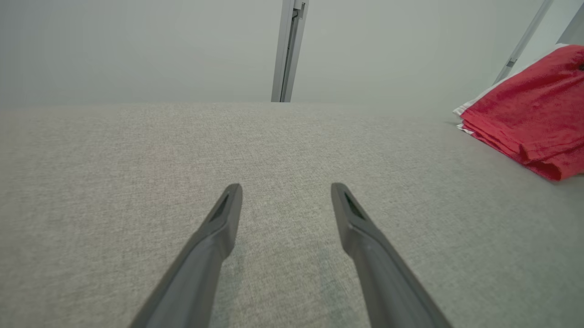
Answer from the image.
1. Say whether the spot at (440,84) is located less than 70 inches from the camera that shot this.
yep
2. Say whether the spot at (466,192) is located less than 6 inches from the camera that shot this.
nope
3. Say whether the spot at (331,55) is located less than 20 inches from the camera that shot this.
nope
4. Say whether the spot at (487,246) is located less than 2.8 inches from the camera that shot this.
nope
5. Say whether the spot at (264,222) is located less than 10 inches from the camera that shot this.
yep
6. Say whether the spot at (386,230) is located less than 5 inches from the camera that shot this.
nope
